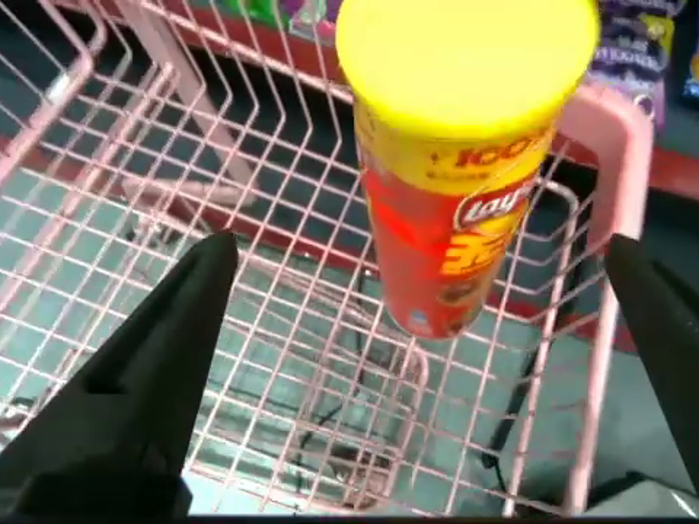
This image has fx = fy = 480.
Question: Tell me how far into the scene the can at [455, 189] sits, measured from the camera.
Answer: Approximately 15.3 cm

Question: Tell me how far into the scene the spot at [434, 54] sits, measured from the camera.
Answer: Approximately 13.5 cm

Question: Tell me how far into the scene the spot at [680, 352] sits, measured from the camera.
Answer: Approximately 8.9 cm

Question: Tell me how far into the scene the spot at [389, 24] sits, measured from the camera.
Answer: Approximately 14.1 cm

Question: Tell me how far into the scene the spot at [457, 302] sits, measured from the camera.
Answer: Approximately 24.3 cm

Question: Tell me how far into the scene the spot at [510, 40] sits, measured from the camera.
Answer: Approximately 13.2 cm

